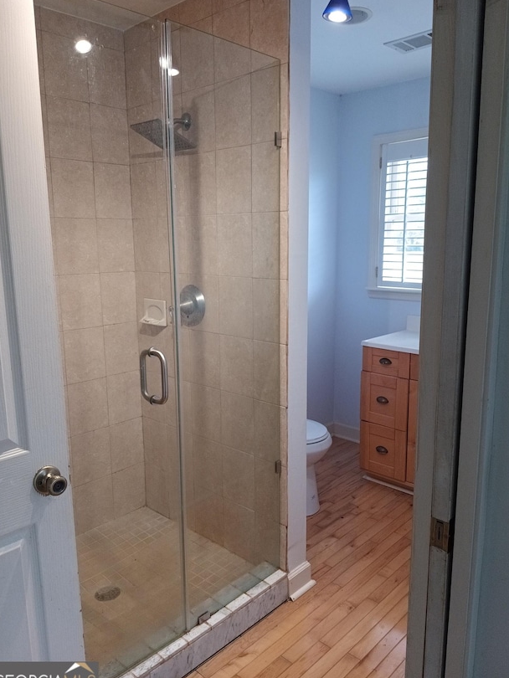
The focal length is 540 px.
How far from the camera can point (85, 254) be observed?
246 centimetres

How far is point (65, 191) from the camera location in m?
2.37

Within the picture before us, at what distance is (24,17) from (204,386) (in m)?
1.42

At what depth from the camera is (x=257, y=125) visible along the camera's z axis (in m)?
2.11

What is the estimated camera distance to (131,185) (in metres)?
2.32

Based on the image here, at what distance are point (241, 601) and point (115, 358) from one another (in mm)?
1194

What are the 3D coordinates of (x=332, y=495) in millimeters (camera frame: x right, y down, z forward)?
(476, 955, 3292)

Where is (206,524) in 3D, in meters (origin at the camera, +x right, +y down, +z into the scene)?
(-0.20, 0.78, 2.29)

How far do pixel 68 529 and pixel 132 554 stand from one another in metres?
0.96

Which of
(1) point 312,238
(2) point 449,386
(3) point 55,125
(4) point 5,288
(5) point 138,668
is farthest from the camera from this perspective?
(1) point 312,238

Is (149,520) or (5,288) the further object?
(149,520)

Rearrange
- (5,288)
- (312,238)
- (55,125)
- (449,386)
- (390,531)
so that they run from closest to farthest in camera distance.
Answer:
(449,386) < (5,288) < (55,125) < (390,531) < (312,238)

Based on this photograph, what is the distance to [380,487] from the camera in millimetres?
3395

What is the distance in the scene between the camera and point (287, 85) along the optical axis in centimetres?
204

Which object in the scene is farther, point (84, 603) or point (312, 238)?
point (312, 238)

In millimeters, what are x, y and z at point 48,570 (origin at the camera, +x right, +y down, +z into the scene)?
(-524, 588, 1382)

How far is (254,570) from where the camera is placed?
7.64ft

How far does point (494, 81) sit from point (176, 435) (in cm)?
173

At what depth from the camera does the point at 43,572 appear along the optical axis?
137 cm

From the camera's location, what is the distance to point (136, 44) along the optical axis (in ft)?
6.94

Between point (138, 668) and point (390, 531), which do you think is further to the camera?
point (390, 531)

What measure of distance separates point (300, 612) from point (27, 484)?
1450mm

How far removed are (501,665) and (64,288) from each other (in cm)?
211
